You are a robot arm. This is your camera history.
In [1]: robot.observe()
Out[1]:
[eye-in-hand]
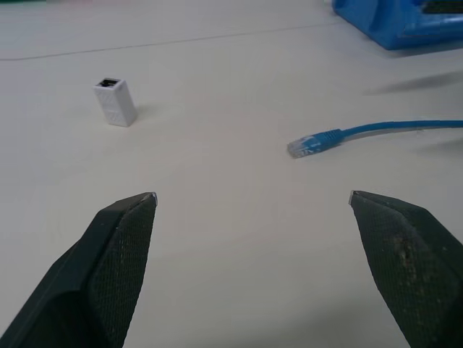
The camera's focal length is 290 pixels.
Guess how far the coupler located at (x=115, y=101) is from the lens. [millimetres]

219 millimetres

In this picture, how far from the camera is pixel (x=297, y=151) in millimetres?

202 millimetres

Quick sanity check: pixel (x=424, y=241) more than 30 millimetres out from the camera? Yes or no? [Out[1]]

yes

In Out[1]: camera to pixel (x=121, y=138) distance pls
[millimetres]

227 millimetres

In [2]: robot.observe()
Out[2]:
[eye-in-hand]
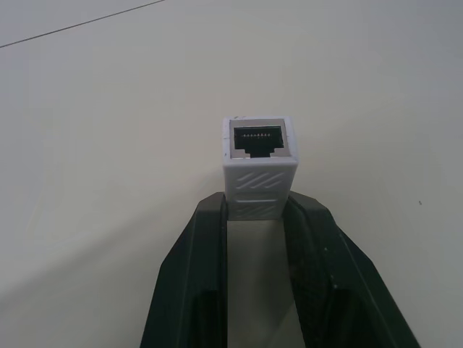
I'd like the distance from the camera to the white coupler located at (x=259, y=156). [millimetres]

78 millimetres

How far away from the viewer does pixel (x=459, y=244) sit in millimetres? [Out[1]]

63 millimetres

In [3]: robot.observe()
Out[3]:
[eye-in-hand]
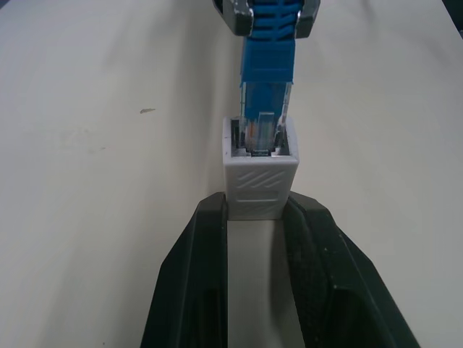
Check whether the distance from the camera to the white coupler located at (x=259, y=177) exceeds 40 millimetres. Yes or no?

yes

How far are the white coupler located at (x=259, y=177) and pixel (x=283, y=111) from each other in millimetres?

20 millimetres

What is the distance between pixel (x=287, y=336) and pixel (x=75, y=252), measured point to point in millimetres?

74 millimetres

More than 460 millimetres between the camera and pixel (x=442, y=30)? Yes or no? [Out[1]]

no

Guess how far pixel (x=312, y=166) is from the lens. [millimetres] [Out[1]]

194 millimetres

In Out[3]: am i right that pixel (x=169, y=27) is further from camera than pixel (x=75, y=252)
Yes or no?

yes

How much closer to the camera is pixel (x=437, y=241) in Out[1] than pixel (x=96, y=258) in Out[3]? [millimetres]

31 millimetres

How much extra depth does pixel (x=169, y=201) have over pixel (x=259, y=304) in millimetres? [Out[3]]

21 millimetres

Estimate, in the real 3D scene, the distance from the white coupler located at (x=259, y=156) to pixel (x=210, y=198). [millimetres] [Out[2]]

22 millimetres

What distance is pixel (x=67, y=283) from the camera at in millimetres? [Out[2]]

94 millimetres

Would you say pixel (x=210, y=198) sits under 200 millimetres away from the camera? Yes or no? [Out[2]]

yes

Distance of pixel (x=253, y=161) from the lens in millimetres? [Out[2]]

77 millimetres

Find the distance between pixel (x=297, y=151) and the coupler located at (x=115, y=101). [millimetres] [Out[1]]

142 millimetres

